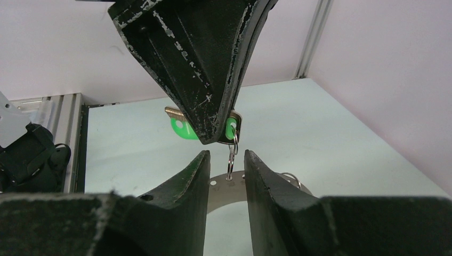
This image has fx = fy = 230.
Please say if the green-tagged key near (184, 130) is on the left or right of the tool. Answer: Left.
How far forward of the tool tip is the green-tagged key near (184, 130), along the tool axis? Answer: 1.4 centimeters.
